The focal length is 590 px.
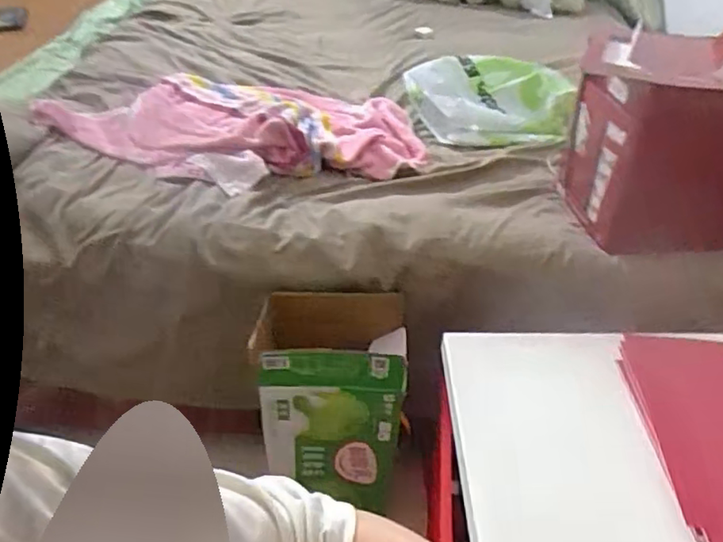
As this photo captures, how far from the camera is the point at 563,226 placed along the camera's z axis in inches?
33.69

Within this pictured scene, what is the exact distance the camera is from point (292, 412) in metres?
0.772

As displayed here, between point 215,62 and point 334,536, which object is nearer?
point 334,536

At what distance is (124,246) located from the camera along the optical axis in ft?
2.745

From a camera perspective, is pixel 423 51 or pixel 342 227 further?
pixel 423 51

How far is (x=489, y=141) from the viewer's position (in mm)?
1082

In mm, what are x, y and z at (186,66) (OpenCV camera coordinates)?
(-391, -459, 1328)

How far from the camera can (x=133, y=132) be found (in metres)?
1.033

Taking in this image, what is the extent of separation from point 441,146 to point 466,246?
335 millimetres

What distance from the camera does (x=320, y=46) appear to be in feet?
4.504

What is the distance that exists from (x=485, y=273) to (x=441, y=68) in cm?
52.7

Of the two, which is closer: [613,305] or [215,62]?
[613,305]

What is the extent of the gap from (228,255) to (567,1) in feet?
4.460

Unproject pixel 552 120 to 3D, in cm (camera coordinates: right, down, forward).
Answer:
(35.0, -27.6, 108.9)

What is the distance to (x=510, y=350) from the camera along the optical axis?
21.04 inches

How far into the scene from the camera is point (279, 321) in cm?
81.4

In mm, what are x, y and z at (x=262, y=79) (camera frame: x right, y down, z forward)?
(-213, -414, 1282)

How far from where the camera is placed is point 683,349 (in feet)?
1.699

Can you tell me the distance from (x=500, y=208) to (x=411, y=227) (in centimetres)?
15.9

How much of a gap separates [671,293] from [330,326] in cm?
45.4

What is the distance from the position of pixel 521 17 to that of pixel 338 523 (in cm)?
163.4

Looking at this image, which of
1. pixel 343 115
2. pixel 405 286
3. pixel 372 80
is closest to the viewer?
pixel 405 286

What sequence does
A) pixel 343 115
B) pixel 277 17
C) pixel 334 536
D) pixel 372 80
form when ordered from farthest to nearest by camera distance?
pixel 277 17 > pixel 372 80 > pixel 343 115 > pixel 334 536
